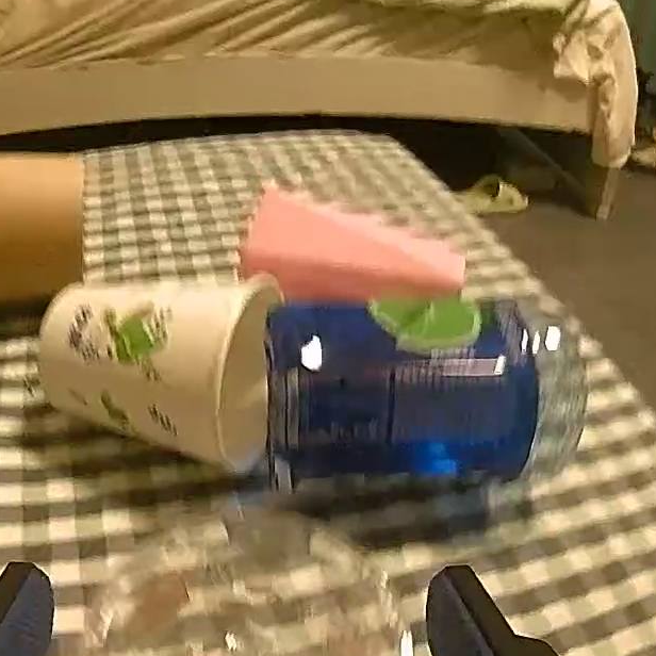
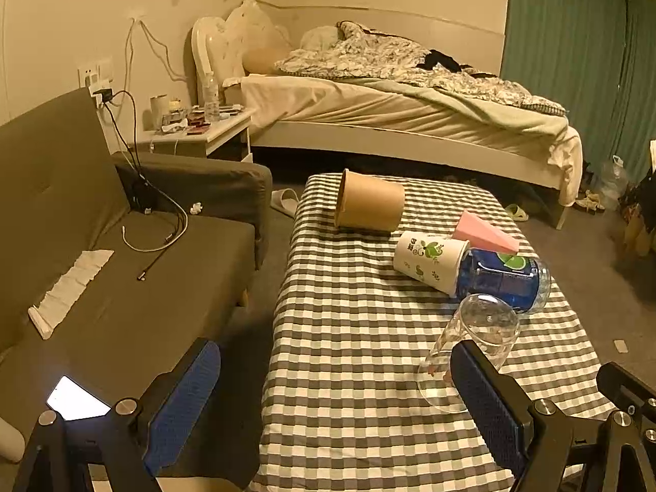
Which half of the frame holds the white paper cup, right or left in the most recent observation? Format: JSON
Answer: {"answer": "right"}
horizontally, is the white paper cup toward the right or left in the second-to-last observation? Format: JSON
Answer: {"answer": "left"}
